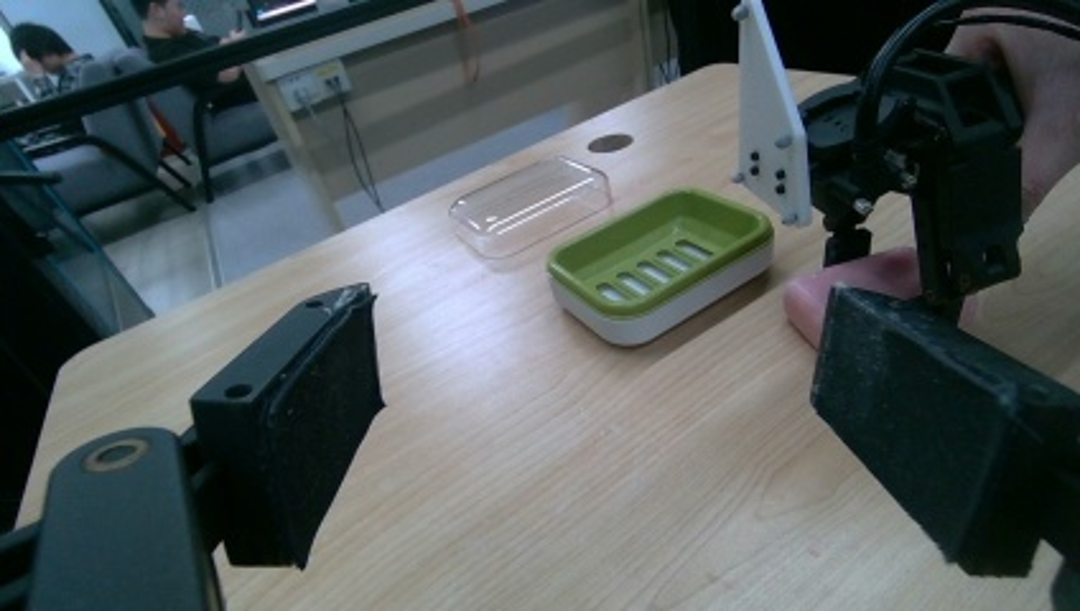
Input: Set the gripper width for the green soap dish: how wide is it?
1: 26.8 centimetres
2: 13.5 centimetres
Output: 2
